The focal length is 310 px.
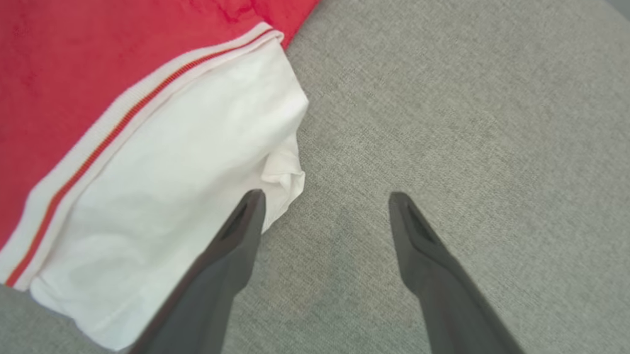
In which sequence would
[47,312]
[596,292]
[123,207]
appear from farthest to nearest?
[596,292], [47,312], [123,207]

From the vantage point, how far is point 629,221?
183 millimetres

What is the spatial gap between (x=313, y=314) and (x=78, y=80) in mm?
163

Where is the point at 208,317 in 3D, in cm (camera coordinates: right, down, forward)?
(-2.3, 3.0, 6.6)

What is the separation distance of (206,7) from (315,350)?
0.180 meters

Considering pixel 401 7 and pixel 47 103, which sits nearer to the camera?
pixel 47 103

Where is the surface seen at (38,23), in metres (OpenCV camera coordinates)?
(-0.140, -0.078, 0.150)

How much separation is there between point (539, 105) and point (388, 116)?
0.099 metres

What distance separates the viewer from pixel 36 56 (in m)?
0.149

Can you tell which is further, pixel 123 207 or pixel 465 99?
pixel 465 99

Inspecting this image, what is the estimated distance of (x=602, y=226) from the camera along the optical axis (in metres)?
0.179

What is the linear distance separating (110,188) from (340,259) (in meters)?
0.106

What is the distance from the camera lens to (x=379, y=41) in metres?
0.175

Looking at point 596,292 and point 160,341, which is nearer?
point 160,341

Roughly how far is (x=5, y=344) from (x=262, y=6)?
0.210 metres

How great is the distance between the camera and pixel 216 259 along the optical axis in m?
0.077

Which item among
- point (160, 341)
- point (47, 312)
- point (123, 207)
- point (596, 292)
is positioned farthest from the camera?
point (596, 292)

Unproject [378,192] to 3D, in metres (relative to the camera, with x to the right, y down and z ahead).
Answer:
(0.034, 0.008, 0.164)

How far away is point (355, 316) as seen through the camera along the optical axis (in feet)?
0.509

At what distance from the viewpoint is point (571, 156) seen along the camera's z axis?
0.183 m

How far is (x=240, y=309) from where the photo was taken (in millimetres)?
151

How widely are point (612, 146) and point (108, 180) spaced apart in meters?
0.278

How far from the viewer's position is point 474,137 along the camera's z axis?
0.175m
